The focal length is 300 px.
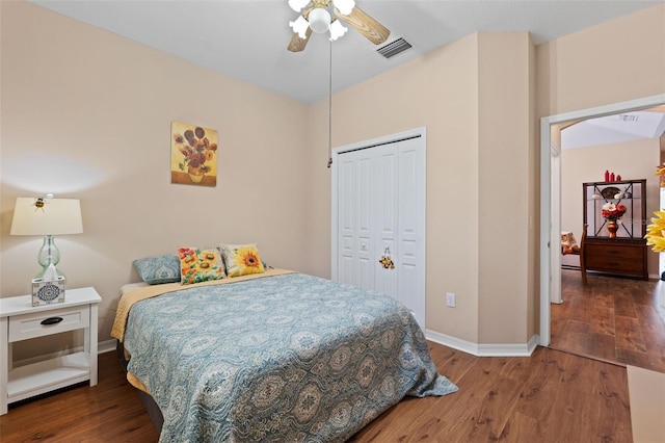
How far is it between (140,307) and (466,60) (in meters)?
3.30

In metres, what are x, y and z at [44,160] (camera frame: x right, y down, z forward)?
(-2.25, -0.47, 2.32)

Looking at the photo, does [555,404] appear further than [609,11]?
No

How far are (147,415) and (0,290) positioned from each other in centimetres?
151

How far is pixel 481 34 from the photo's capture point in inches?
102

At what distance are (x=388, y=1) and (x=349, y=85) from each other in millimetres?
1418

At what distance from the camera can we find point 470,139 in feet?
8.77

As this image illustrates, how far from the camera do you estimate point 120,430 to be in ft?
5.46

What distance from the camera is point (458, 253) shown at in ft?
9.04

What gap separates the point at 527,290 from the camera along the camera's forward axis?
2.58 metres

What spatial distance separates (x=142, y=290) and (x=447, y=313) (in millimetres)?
2644

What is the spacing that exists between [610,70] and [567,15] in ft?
1.82

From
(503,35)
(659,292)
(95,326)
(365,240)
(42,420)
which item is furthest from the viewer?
(659,292)

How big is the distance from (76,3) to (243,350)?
9.52ft

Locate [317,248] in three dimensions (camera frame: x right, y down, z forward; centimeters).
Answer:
(-21, 37, 414)

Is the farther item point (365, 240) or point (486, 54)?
point (365, 240)

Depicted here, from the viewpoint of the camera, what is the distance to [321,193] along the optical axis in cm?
409

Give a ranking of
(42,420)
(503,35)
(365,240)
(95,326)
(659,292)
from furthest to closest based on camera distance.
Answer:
(659,292), (365,240), (503,35), (95,326), (42,420)

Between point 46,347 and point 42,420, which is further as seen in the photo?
point 46,347

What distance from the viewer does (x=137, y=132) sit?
2.77 metres

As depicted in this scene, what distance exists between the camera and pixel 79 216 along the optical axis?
2174 millimetres

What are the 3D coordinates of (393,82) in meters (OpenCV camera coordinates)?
(0.66, -1.52, 3.25)

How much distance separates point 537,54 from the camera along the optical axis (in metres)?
2.73
